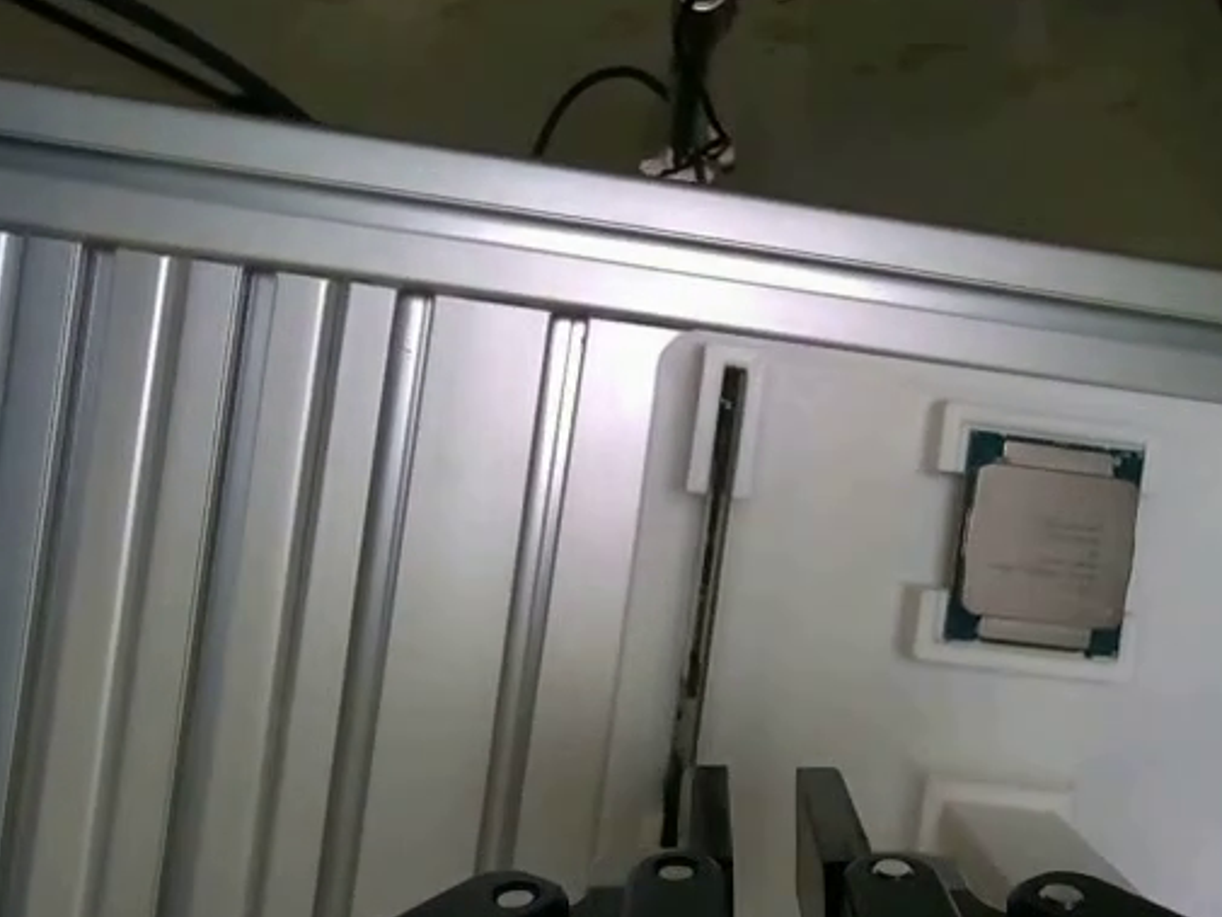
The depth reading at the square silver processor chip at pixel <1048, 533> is 231 millimetres.
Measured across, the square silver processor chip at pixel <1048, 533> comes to 41 millimetres.
